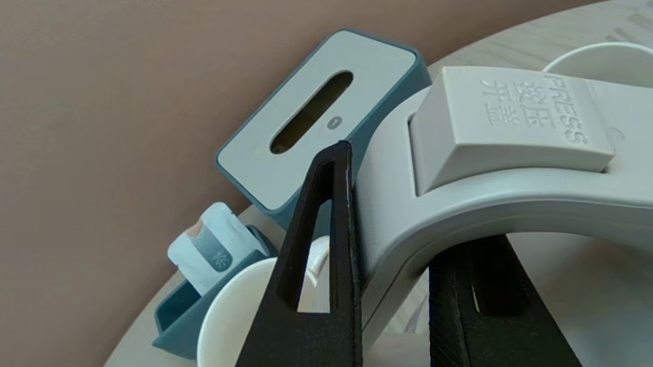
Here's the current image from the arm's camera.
1. Could you check which is nearer to the camera, point (x=214, y=180) or point (x=176, y=66)?
point (x=176, y=66)
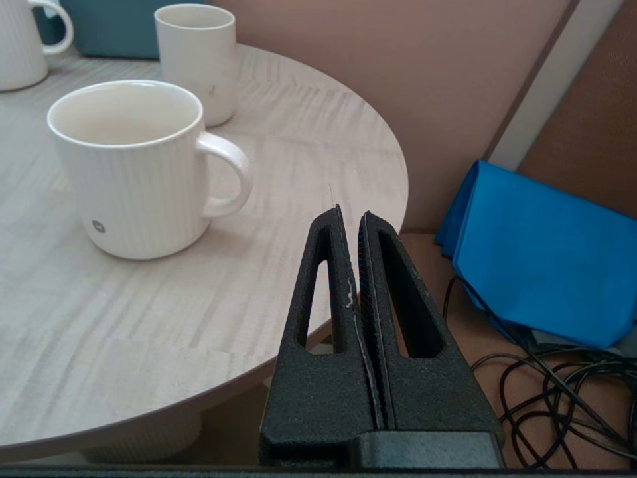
2. Could you check which is nearer to the camera, the cup @ (x=135, y=170) or point (x=577, y=23)?
the cup @ (x=135, y=170)
